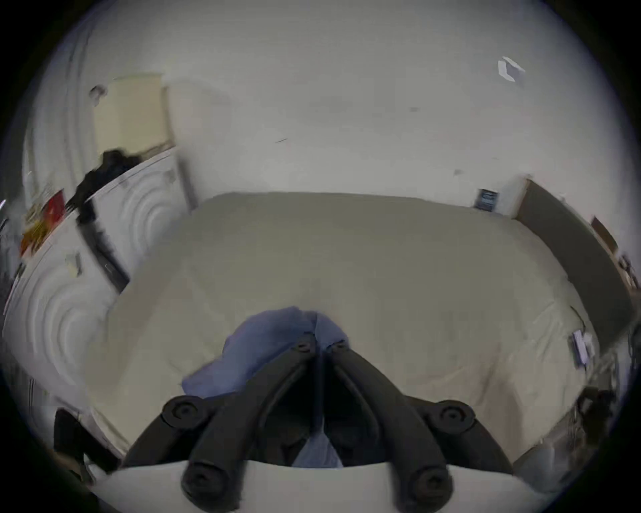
What's the 3D distance the spot at pixel (235, 221) to the spot at pixel (368, 266)?
[A] 102.1 centimeters [B] 55.0 centimeters [C] 29.7 centimeters
=> B
Which of the spot at pixel (368, 266) and the spot at pixel (428, 120) is the camera farther from?
[A] the spot at pixel (368, 266) [B] the spot at pixel (428, 120)
=> B
Okay, the spot at pixel (161, 202) versus the spot at pixel (373, 318): which one's closer to the camera?
[A] the spot at pixel (161, 202) [B] the spot at pixel (373, 318)
=> B
depth from camera for the spot at pixel (235, 221)
[A] 135.6 centimeters [B] 254.4 centimeters [C] 72.2 centimeters
=> C
If you measured straight from the spot at pixel (428, 120) to the spot at pixel (437, 334) with a ruler, what would you get?
[A] 94.9 centimeters [B] 61.8 centimeters
=> A
What is the distance between the spot at pixel (161, 202) and the spot at pixel (373, 318), measured point to point?
[A] 57.5 centimeters [B] 105.5 centimeters [C] 31.3 centimeters [D] 193.6 centimeters
=> B
